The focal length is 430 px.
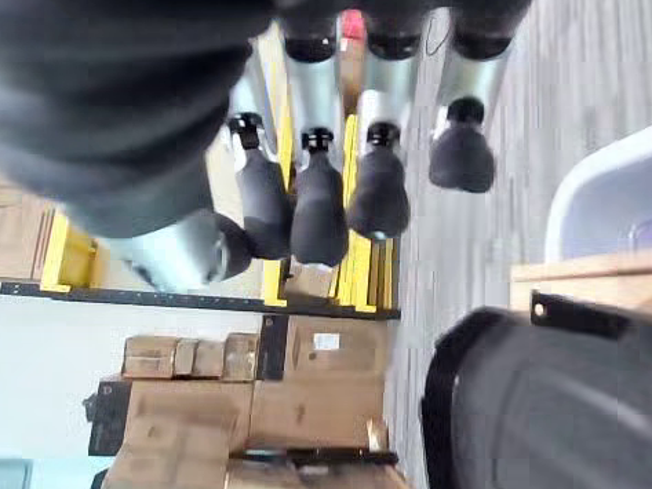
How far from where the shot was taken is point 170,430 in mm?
1639

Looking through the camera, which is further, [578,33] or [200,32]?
[578,33]

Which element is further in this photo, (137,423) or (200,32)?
(137,423)

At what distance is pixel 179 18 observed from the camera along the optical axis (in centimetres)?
6.2

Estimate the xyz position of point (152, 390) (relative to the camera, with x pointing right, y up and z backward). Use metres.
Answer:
(-0.690, -0.581, -1.735)

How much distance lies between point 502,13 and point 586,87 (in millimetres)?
1073

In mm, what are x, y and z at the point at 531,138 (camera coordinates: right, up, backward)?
(548, 283, -1135)

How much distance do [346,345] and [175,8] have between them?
187.1 centimetres

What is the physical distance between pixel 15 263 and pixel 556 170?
6.296 ft

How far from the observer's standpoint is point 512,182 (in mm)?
1199

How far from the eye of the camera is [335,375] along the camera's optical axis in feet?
6.010

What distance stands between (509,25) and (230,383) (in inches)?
74.39

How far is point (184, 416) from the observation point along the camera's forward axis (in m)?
1.719

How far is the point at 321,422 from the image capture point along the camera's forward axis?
177.8 cm

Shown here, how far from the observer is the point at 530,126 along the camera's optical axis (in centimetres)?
114.7

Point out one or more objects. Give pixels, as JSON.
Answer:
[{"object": "shell", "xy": [601, 437]}]

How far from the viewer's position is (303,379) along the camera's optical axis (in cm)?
180.4
